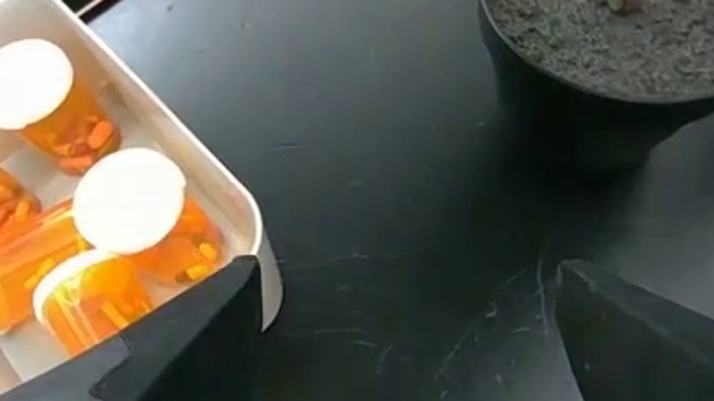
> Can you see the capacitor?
no
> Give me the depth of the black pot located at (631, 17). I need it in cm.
24.2 cm
